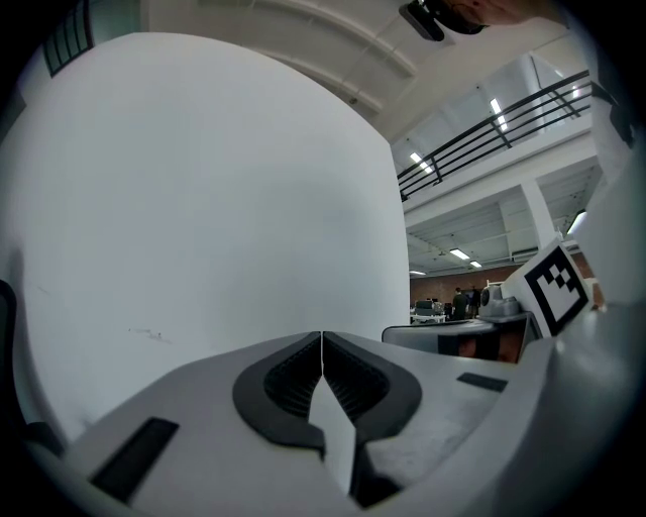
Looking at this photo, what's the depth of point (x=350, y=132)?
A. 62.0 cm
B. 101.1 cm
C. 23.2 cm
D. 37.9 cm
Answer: A
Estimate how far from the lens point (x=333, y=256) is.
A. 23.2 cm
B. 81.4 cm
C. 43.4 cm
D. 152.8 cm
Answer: C
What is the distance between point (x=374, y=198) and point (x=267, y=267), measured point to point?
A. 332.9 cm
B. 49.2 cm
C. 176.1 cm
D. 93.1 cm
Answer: B
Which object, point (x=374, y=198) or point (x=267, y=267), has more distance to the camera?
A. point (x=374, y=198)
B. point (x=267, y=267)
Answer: A
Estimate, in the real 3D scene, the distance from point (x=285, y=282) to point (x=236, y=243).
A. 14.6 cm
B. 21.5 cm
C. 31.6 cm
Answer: A
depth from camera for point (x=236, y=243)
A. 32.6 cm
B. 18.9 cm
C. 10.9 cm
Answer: A
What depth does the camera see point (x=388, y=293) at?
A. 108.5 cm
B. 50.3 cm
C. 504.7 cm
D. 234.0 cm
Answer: B
